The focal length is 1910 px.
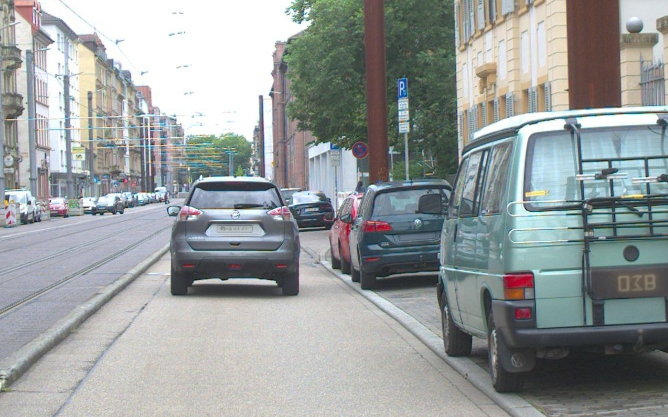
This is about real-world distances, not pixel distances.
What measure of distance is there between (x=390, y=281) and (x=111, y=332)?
8.92 metres

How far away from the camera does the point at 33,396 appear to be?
13988 millimetres

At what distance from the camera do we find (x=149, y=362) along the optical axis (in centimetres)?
1674

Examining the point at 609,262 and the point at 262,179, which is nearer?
the point at 609,262

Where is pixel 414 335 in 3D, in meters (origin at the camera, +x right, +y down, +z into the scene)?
(0.83, 1.31, 19.85)

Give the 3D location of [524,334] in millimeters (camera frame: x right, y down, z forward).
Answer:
(1303, 858, 13118)

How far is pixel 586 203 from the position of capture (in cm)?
1324

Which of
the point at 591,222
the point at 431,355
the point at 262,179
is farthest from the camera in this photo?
the point at 262,179

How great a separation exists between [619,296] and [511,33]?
34730mm

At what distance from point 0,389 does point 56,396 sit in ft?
1.77

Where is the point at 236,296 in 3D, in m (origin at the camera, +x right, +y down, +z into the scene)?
(-1.37, 1.24, 26.96)

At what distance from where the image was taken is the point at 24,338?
18098mm

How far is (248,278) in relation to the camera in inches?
1028

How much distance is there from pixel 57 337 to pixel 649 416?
729cm

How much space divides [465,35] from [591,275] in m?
49.1

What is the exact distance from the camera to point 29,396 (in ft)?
45.7

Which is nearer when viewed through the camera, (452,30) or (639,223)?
(639,223)

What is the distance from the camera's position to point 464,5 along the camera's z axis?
6075cm

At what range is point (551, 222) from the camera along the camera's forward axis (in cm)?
1308

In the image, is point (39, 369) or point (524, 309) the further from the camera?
point (39, 369)

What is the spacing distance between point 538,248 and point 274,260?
1287 centimetres

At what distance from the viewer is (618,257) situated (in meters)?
13.1

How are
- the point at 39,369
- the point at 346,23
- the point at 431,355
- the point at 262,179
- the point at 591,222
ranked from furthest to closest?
the point at 346,23
the point at 262,179
the point at 431,355
the point at 39,369
the point at 591,222
